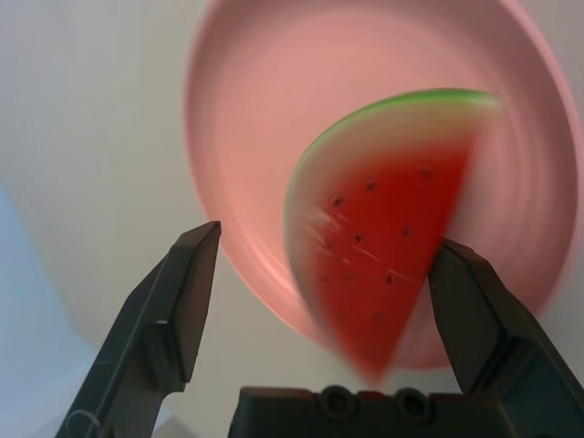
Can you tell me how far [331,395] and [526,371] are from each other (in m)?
0.05

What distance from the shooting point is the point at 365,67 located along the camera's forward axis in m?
0.14

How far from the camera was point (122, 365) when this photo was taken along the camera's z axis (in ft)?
0.23

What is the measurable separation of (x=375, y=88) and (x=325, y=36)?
31mm

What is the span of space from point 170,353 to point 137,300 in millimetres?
15

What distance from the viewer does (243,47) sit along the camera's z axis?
0.571 feet

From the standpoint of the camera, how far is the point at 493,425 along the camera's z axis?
0.06m

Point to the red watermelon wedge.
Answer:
[383,228]

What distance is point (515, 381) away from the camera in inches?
3.14

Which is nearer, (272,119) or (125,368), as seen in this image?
(125,368)

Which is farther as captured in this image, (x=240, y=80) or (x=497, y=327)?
(x=240, y=80)

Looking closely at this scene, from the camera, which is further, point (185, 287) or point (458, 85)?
point (458, 85)

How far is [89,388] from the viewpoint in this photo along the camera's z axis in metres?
0.07

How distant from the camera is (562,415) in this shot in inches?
2.73

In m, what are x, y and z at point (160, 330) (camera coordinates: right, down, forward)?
(-0.029, 0.024, 0.080)

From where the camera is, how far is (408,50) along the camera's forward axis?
13.2cm

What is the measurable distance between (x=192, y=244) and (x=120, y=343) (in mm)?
36

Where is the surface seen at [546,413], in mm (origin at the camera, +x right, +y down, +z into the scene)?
(51, 39, 72)
